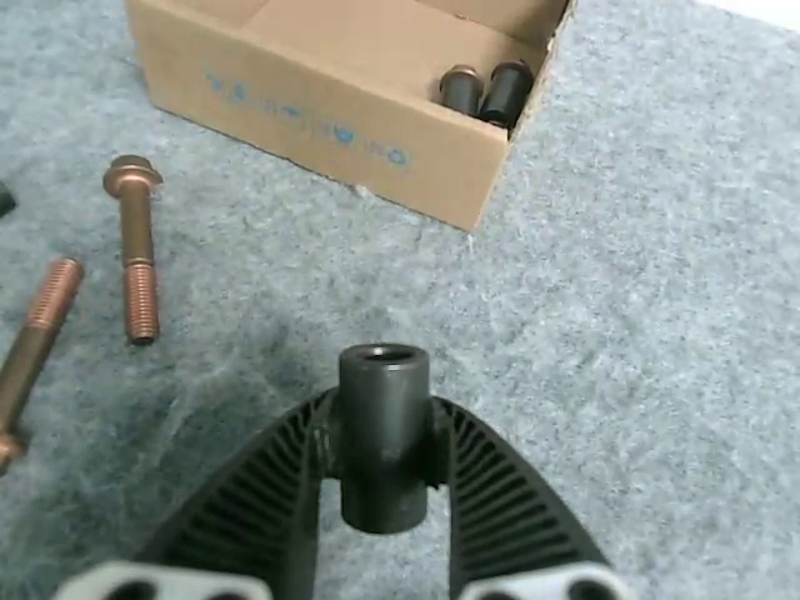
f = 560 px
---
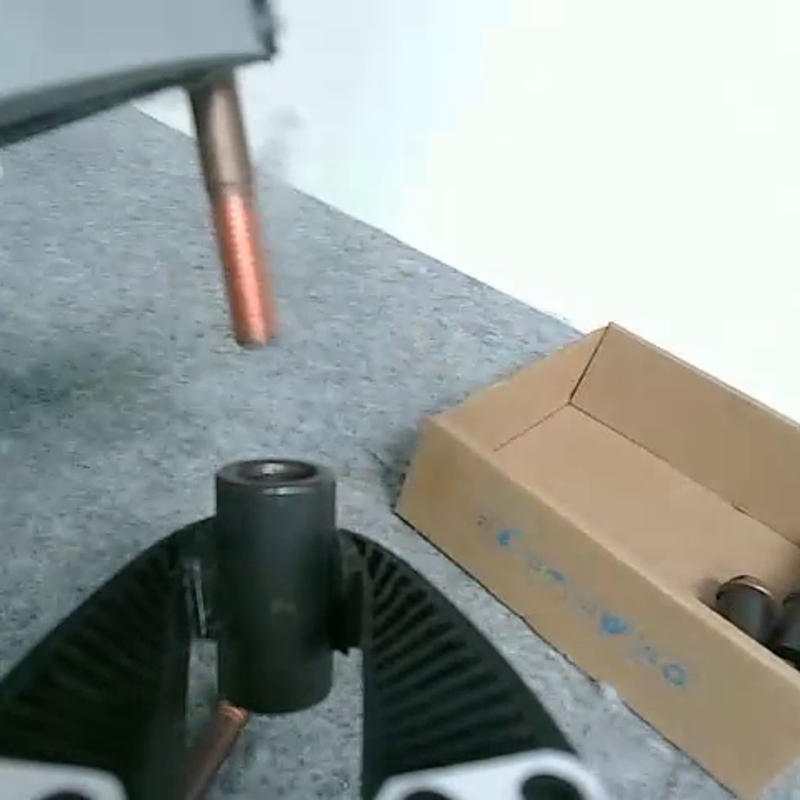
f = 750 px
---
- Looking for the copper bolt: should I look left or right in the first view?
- Left.
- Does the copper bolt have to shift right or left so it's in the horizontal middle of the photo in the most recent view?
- Right.
